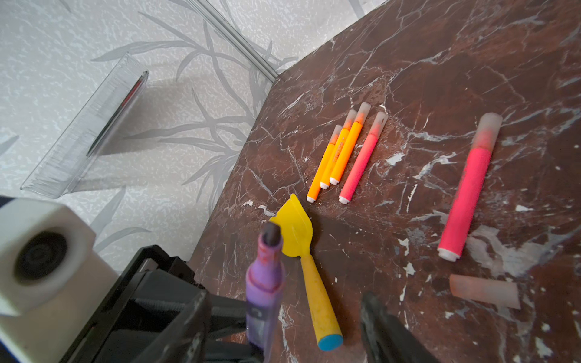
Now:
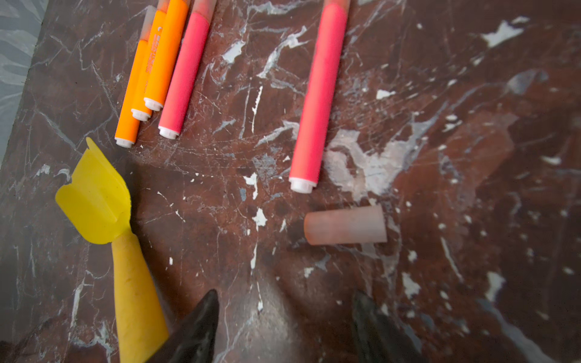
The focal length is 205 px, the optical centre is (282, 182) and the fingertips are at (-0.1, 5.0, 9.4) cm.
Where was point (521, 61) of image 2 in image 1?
out of view
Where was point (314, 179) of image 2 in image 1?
[458, 253]
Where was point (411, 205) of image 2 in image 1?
[545, 290]
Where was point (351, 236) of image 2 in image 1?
[488, 298]
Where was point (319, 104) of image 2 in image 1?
[466, 206]
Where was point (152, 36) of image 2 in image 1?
[338, 142]
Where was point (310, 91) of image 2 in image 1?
[458, 196]
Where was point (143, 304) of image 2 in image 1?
[325, 298]
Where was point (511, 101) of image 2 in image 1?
out of view
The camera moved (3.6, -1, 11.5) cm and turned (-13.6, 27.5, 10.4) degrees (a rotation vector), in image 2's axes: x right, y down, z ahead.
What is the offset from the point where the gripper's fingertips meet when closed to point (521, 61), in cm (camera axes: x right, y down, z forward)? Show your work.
Same point in image 1: out of view, so can't triangulate
Depth by eye ~ 8.5 cm
Right of the camera ~ 9.9 cm
Down from the camera ~ -4.8 cm
Offset = (right, down, depth) - fingertips = (9.9, -4.8, 8.5) - (-0.1, 5.0, 9.4) = (10.0, -9.8, -0.9) cm
Between the fingers? no
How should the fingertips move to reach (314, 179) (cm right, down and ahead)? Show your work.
Same point in image 1: (458, 253)
Lens distortion: small, but non-square pixels can throw off triangulation
Depth by eye ~ 10.7 cm
Right of the camera = (x - centre x) * depth / focal length = (314 - 282) * 10.7 / 205 = 1.7 cm
Down from the camera = (y - centre y) * depth / focal length = (179 - 182) * 10.7 / 205 = -0.2 cm
Offset = (right, down, depth) - fingertips = (1.7, -0.2, 10.7) - (-0.1, 5.0, 9.4) = (1.8, -5.2, 1.3) cm
Between the fingers? no
